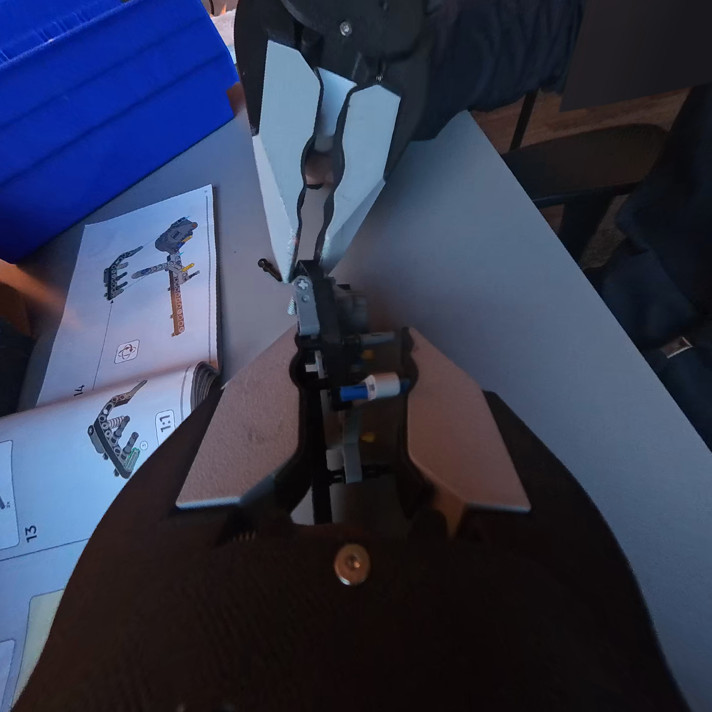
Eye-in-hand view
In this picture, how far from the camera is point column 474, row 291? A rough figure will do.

Roughly 8 inches

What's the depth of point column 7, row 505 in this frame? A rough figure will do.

Roughly 6 inches

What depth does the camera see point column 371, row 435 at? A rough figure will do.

Roughly 5 inches

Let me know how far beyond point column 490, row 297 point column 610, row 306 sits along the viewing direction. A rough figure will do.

Roughly 2 inches

